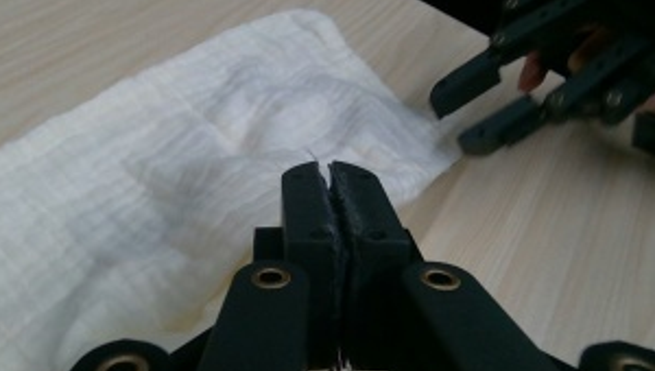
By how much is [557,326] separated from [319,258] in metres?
0.203

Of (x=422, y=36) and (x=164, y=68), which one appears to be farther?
(x=422, y=36)

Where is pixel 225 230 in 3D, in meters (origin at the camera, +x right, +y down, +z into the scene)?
(-0.045, 0.020, 0.208)

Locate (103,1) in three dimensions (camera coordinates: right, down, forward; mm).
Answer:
(-154, -127, 308)

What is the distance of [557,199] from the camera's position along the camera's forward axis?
29.8 centimetres

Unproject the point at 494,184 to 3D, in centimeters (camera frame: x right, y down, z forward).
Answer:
(9.9, -0.1, 29.3)

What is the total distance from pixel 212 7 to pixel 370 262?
304 millimetres

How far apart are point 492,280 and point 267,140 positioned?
5.47 inches

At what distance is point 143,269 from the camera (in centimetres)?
20.2

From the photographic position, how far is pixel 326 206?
9.4 cm

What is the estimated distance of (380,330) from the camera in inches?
3.31

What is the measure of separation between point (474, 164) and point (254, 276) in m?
0.248

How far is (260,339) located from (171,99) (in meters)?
0.235

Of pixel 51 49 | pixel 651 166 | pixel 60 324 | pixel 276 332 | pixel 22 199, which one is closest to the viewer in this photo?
pixel 276 332

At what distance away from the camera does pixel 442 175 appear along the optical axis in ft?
0.941

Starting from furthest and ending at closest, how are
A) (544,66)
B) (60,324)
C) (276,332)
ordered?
(544,66) > (60,324) > (276,332)

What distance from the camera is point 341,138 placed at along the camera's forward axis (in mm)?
279

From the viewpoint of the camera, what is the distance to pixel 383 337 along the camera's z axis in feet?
0.276

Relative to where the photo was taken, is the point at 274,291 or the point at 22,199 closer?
the point at 274,291

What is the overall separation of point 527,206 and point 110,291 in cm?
23.0

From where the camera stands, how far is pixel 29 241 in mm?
195

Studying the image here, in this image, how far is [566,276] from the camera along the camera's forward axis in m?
0.263
